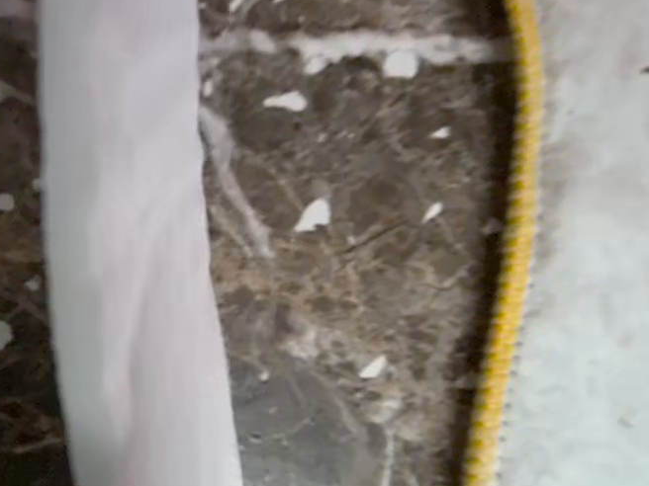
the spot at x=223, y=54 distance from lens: 13.3 centimetres.
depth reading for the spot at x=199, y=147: 12.9 centimetres.
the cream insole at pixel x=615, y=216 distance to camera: 16.7 centimetres.
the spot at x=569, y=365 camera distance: 16.6 centimetres.
